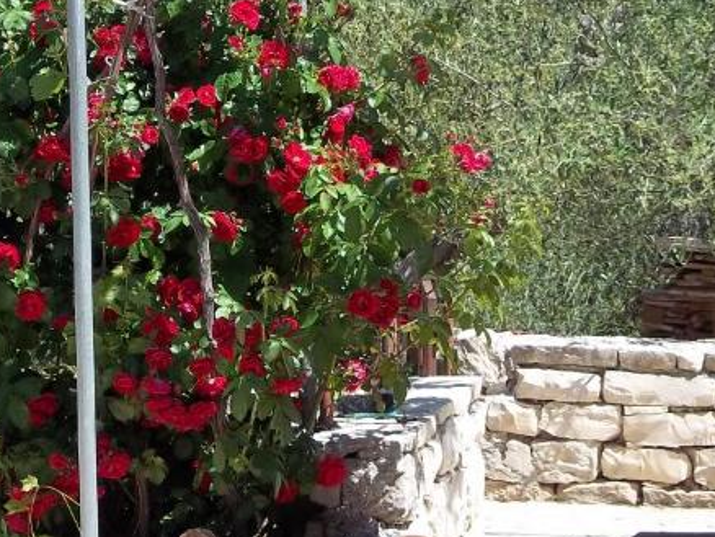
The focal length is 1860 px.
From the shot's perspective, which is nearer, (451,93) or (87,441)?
(87,441)

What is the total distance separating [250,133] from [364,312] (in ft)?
2.21

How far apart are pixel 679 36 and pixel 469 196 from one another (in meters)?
3.68

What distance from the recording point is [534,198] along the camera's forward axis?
24.8 ft

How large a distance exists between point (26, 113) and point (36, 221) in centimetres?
37

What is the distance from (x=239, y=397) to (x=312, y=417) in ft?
2.18

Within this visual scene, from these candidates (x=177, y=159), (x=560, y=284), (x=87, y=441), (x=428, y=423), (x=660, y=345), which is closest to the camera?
(x=87, y=441)

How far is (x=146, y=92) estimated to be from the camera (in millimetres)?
5812

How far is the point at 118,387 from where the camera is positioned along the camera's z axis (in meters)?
5.62

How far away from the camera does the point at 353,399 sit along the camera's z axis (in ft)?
22.9

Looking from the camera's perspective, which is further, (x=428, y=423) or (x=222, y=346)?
(x=428, y=423)

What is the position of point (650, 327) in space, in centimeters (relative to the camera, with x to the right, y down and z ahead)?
(178, 35, 1145)

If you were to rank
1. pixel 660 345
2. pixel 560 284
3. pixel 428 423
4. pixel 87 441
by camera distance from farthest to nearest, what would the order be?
pixel 560 284
pixel 660 345
pixel 428 423
pixel 87 441

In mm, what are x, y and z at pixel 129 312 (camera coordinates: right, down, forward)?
(-694, 134, 5659)

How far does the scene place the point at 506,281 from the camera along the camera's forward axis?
6.15 meters

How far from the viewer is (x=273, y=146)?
5811 mm

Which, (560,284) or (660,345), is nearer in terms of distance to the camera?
(660,345)

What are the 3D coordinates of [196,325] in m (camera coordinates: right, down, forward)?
(-0.49, 0.17, 5.62)

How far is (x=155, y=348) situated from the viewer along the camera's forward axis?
560 centimetres

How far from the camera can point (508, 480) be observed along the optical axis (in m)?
8.15

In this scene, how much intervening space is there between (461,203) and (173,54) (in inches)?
40.6

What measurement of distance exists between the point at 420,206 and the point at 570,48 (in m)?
3.43

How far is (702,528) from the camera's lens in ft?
24.7
